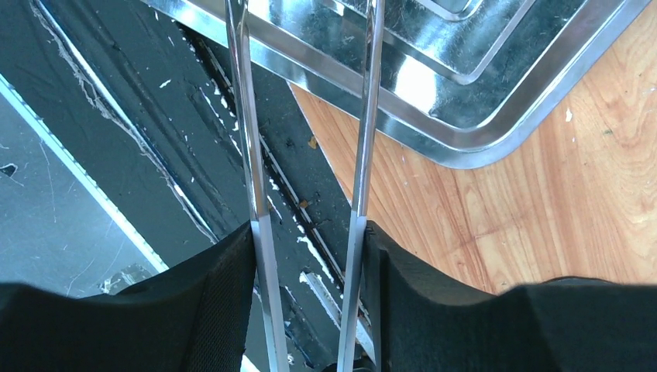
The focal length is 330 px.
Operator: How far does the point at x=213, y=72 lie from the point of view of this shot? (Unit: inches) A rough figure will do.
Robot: Looking through the camera, the point at x=213, y=72 is about 8 inches away.
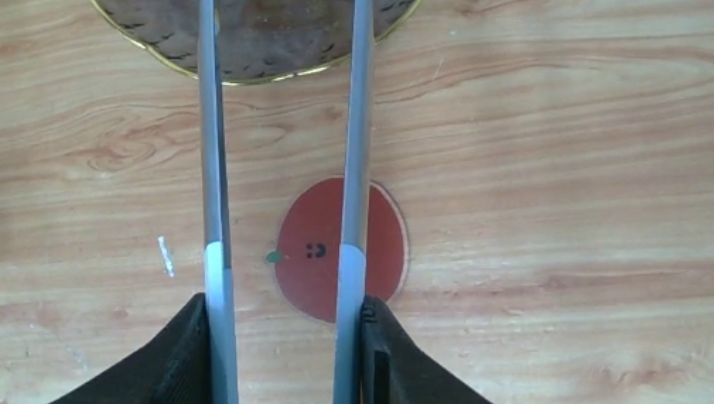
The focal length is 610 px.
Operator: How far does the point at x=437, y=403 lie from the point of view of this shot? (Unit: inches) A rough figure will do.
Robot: Looking through the camera, the point at x=437, y=403 is about 3 inches away.
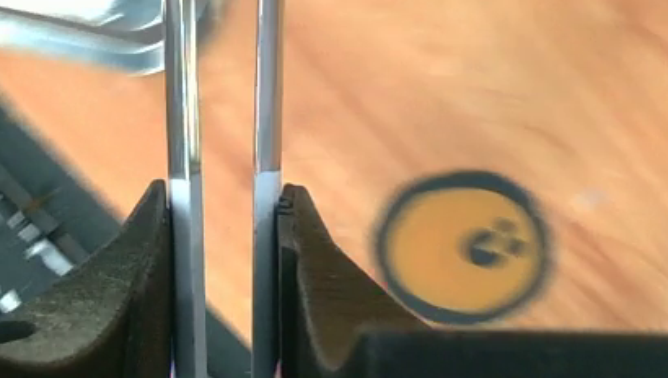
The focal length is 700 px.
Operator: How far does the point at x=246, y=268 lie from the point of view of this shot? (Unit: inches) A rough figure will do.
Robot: Looking through the camera, the point at x=246, y=268 is about 14 inches away.
